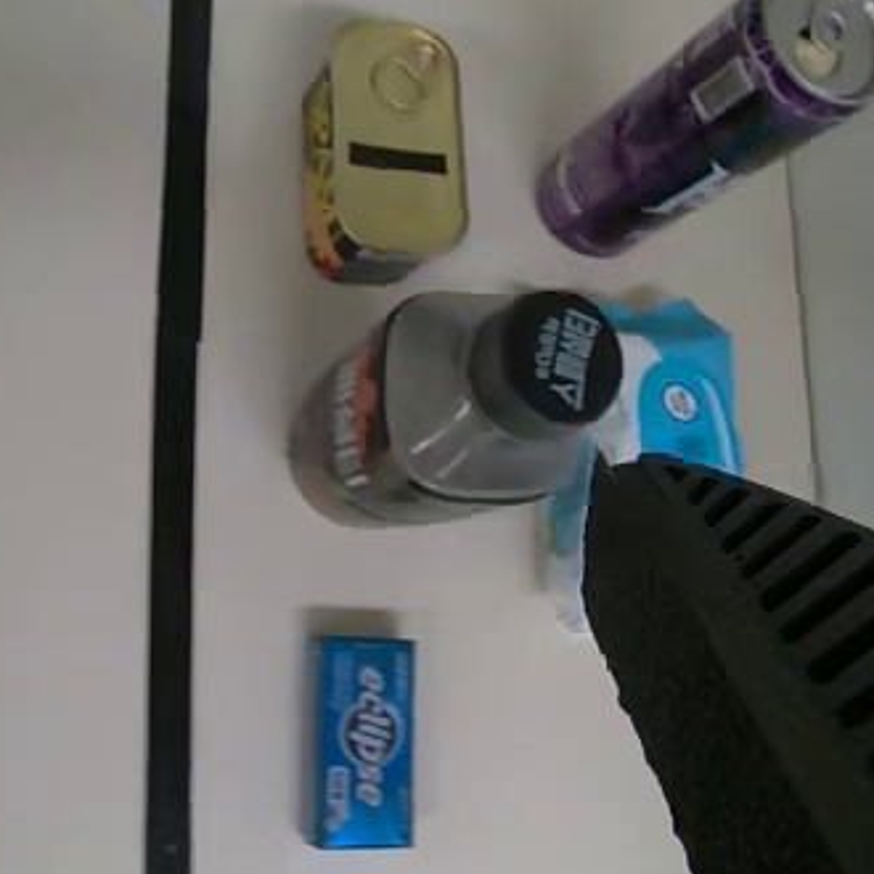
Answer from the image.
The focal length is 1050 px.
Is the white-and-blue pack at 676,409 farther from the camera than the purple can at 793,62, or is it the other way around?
That's the white-and-blue pack.

